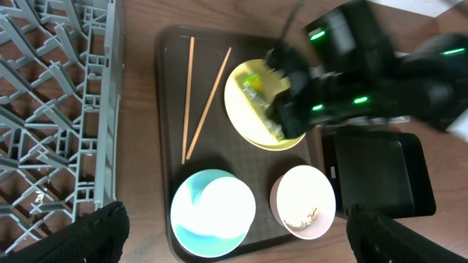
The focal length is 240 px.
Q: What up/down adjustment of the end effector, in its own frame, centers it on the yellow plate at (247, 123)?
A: 0.112m down
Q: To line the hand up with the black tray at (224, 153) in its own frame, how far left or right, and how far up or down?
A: 0.020m to the left; 0.146m down
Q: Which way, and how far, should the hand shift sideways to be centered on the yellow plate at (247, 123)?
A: 0.022m to the right
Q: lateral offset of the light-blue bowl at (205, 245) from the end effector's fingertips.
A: 0.043m to the left
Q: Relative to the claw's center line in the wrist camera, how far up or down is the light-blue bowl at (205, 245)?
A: 0.228m down
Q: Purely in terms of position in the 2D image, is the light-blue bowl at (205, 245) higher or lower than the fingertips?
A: lower
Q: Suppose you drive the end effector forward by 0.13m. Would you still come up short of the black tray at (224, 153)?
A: yes
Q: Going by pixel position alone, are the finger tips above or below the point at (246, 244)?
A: above
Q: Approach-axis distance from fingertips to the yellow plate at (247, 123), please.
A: 0.340m
